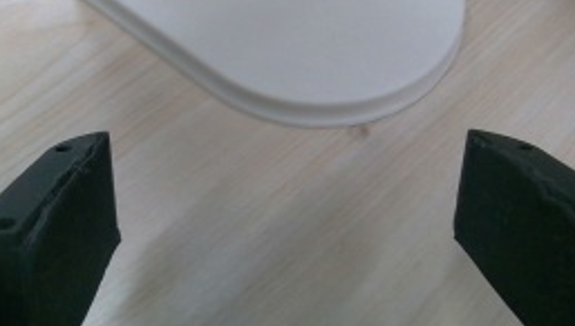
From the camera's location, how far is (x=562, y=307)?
0.077m

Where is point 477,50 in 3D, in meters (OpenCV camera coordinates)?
(0.064, -0.039, 0.170)

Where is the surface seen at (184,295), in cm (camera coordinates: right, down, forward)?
(-2.7, 3.5, 12.7)

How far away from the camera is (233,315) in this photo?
12.7cm

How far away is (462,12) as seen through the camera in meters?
0.173

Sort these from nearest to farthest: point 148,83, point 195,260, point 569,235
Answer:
point 569,235
point 195,260
point 148,83

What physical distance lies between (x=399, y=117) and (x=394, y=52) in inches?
0.93

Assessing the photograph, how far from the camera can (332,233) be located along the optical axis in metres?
0.139

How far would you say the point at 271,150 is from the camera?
14.7cm

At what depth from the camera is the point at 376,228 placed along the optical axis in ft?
0.461

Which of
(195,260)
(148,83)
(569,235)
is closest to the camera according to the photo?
(569,235)

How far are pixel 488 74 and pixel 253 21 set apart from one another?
0.262ft

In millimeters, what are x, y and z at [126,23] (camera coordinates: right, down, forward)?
(-56, -49, 161)

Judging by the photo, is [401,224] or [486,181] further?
[401,224]

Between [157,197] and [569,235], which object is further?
[157,197]

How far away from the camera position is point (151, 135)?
146 millimetres

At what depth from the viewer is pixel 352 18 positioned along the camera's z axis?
16.7cm

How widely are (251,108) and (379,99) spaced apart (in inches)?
1.58

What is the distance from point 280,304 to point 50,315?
70 mm

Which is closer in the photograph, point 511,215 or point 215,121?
point 511,215

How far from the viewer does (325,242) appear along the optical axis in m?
0.137

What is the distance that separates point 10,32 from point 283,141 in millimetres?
102

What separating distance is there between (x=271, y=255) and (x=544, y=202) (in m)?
0.073
